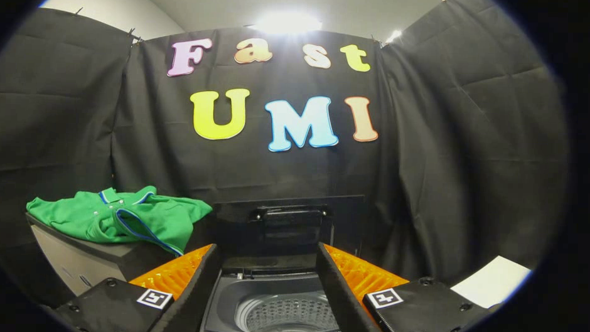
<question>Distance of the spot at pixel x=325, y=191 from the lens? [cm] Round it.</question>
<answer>Its depth is about 102 cm.</answer>
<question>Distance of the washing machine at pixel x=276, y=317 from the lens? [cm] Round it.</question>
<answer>Its depth is about 44 cm.</answer>
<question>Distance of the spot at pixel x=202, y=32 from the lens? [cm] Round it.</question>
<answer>Its depth is about 100 cm.</answer>
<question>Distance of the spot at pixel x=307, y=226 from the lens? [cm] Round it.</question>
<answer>Its depth is about 45 cm.</answer>
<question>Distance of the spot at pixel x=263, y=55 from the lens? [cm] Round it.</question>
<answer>Its depth is about 106 cm.</answer>
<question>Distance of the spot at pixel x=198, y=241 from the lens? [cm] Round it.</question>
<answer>Its depth is about 37 cm.</answer>
